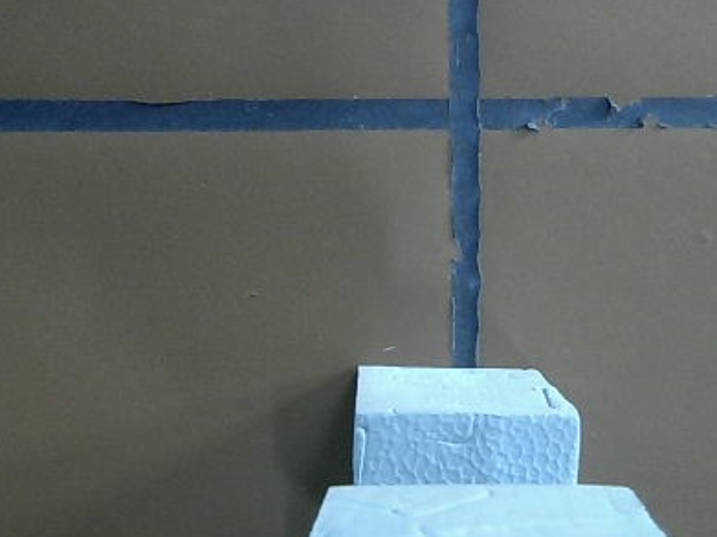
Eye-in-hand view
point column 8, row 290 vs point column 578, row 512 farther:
Point column 8, row 290
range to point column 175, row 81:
272 millimeters
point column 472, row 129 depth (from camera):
272 millimeters
